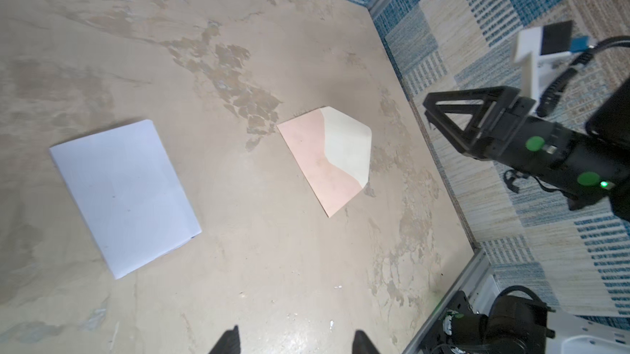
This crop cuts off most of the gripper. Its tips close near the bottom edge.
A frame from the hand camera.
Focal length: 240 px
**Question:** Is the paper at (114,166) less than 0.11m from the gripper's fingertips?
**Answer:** No

